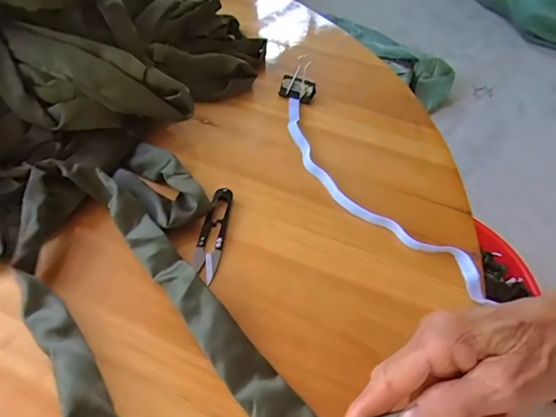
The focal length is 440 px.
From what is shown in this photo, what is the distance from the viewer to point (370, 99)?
54.9 cm

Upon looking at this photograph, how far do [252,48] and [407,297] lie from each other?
411 millimetres

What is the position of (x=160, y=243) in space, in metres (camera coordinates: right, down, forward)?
(-0.098, 0.030, 0.368)

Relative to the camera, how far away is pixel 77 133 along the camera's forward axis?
45.1cm

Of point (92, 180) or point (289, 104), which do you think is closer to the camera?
point (92, 180)

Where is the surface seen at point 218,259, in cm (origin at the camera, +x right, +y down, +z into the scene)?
(-5.2, 4.4, 38.1)

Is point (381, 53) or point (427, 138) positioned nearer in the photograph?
point (427, 138)

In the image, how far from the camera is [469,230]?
16.27 inches

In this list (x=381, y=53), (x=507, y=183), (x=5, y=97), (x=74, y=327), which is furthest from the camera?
(x=381, y=53)

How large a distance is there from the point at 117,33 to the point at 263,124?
19.2cm

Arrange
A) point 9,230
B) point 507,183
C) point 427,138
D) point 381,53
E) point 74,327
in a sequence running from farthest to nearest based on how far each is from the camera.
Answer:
point 381,53, point 507,183, point 427,138, point 9,230, point 74,327

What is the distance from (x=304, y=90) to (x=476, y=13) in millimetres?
2370

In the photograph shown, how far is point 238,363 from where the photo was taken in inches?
12.24

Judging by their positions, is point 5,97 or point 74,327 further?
point 5,97

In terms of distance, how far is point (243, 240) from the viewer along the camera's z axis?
0.399 metres

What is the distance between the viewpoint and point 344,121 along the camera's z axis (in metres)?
0.516

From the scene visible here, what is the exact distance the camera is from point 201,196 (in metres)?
0.404

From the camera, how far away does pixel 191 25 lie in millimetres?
558

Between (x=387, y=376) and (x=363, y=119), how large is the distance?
1.184 ft

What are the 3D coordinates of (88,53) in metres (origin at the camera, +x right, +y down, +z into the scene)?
(-0.194, -0.158, 0.448)

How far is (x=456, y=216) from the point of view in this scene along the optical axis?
16.78 inches

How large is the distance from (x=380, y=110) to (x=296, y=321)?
1.000ft

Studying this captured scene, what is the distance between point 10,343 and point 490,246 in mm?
1084
